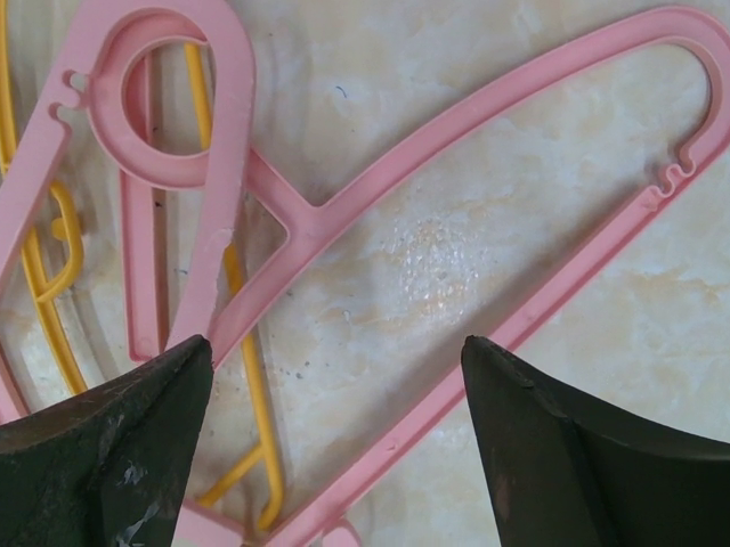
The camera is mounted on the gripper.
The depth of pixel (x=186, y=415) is 12 cm.
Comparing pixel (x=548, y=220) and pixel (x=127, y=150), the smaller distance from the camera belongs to pixel (x=127, y=150).
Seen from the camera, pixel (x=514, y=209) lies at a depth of 25 cm.
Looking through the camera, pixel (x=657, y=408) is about 27 cm away.
